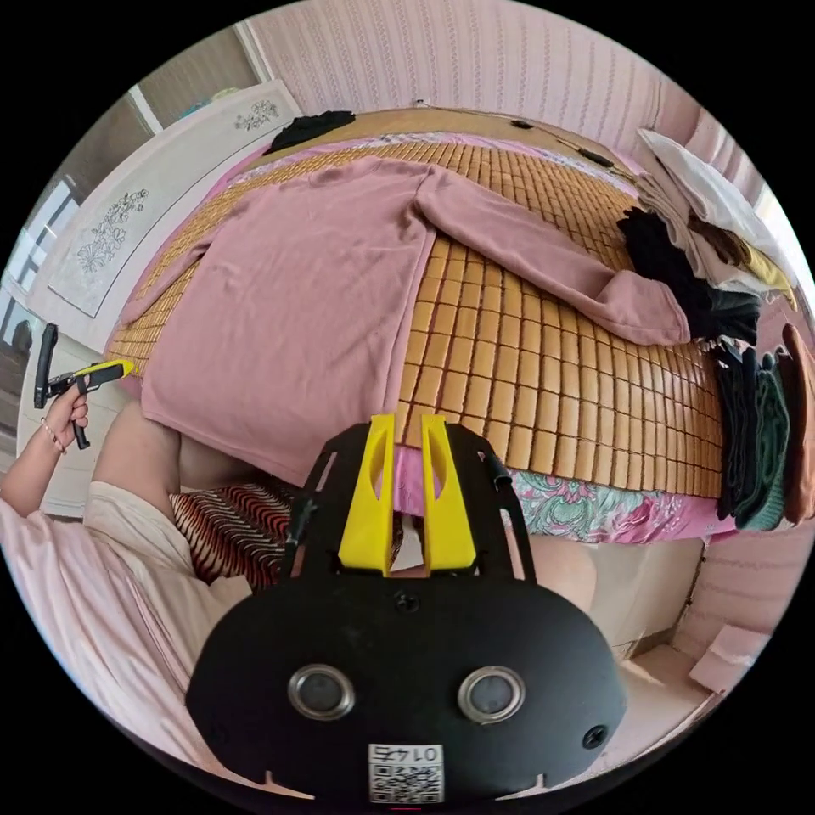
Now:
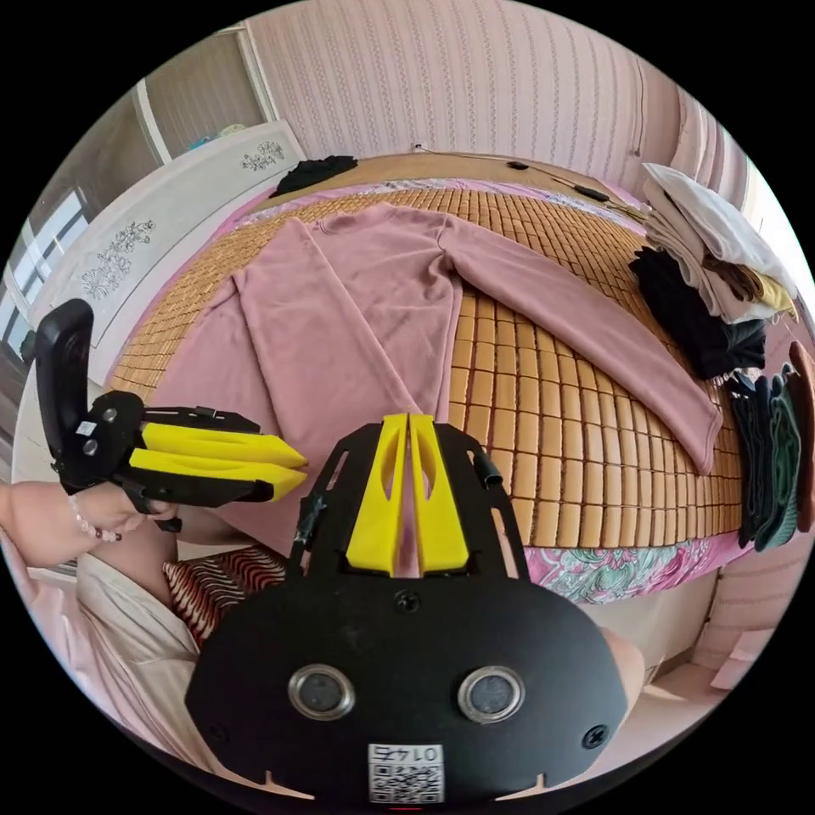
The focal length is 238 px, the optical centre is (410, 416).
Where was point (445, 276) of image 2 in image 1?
[420, 220]
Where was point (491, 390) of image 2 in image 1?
[453, 320]
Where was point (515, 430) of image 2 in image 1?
[472, 356]
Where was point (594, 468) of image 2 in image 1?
[550, 397]
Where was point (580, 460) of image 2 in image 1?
[535, 388]
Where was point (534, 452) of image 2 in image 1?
[488, 377]
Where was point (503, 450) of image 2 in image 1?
[458, 373]
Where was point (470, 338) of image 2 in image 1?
[439, 276]
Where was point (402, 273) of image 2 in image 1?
[381, 219]
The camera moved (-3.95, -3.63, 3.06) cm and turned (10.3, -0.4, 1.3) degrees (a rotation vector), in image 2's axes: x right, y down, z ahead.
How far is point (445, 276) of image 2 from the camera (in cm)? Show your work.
Same point in image 1: (420, 220)
Lens distortion: too large to triangulate
Depth ≈ 33.0 cm
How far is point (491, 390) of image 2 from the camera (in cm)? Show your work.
Same point in image 1: (453, 320)
Lens distortion: small
Without the rotation = (453, 320) rotated by (-10.3, 0.4, -1.3) degrees = (451, 366)
Disparity in x = 451 - 491 = -40 px
Pixels from centre = 451 - 410 = 41 px
Depth = (focal length * move right - pixels from centre * move ahead) / disparity = (238 * (-3.95) - 41 * 3.06) / (-40) = (-940.1 - 125.46) / (-40) = -1065.56 / (-40) = 26.6 cm
